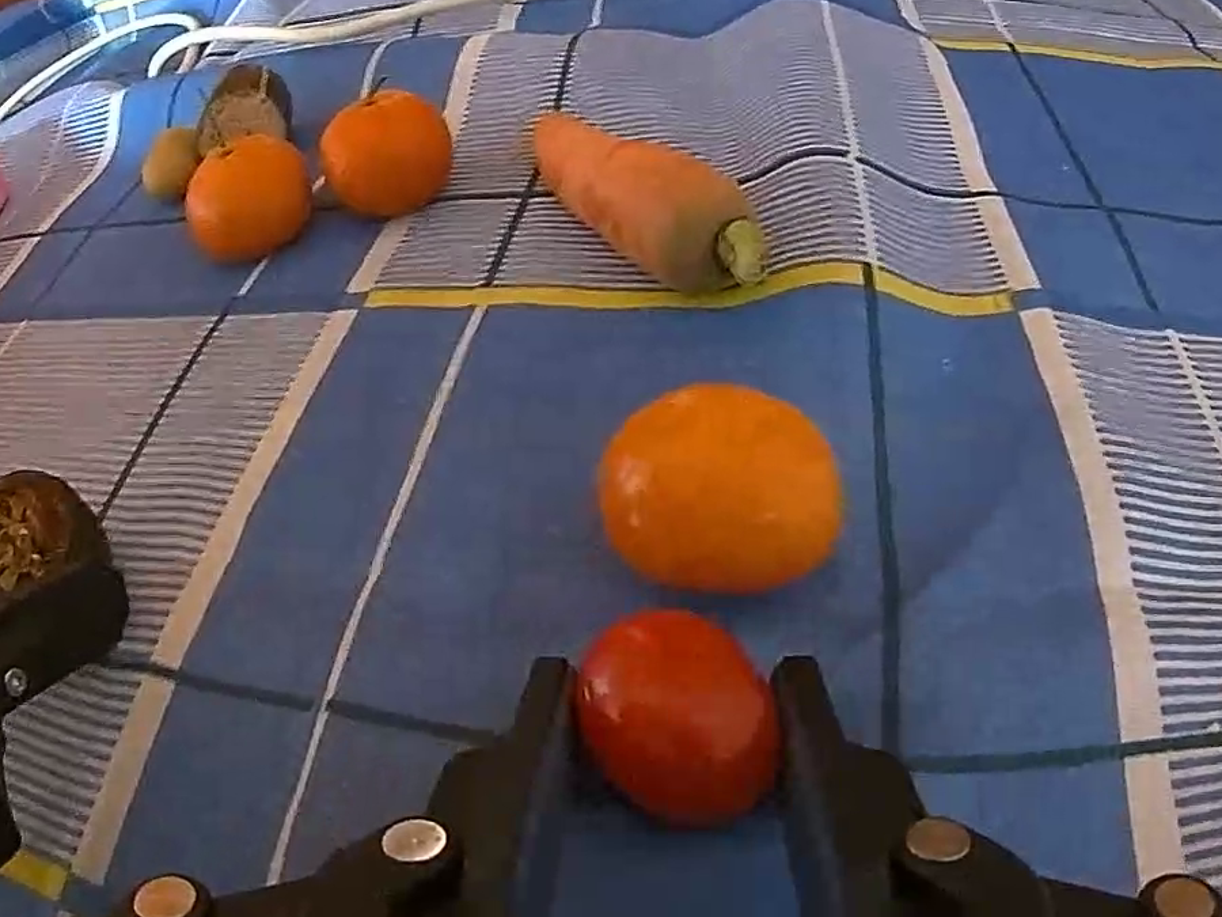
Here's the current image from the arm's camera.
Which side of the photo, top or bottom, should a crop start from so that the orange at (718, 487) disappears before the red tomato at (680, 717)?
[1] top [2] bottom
1

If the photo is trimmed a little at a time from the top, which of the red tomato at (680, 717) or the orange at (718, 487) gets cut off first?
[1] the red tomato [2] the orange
2

